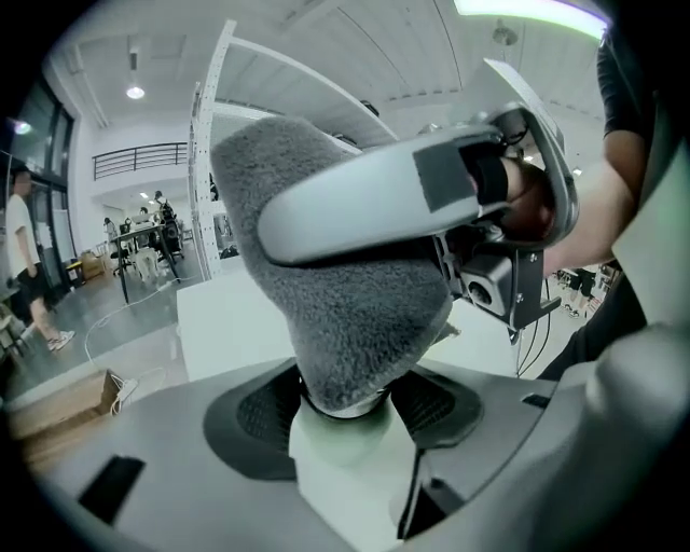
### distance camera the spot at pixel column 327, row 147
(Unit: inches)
Around 2.8 in

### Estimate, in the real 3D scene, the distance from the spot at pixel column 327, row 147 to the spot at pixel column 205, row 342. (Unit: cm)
Around 34.3 cm

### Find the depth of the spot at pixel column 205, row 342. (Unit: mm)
Around 231 mm

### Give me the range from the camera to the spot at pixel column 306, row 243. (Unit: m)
Around 0.064 m

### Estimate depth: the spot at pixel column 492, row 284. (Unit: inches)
Around 3.3 in

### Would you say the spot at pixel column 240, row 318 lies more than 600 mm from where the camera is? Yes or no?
No

